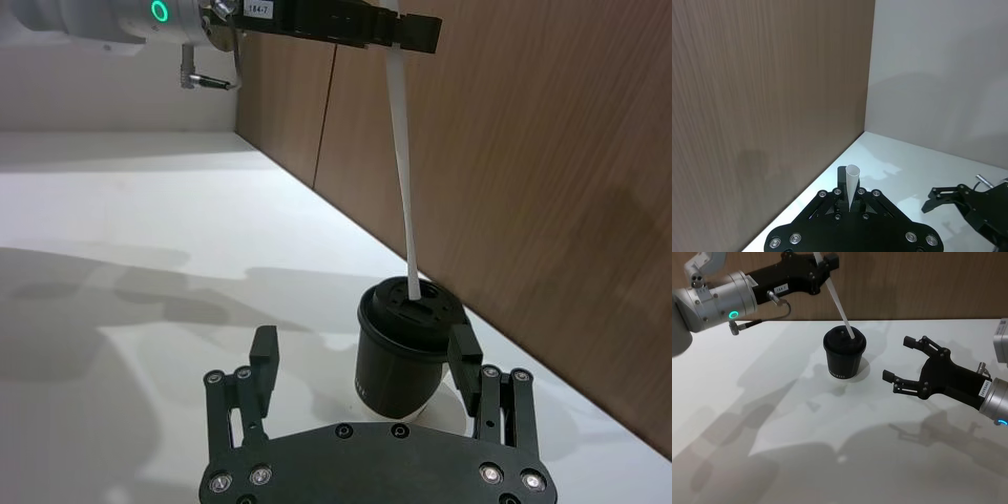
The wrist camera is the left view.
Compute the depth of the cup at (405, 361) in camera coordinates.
29.5 centimeters.
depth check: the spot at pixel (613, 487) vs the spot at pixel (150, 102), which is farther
The spot at pixel (150, 102).
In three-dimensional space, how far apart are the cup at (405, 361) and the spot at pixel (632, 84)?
29.2 centimeters.
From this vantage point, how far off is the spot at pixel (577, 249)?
39.7 centimeters.
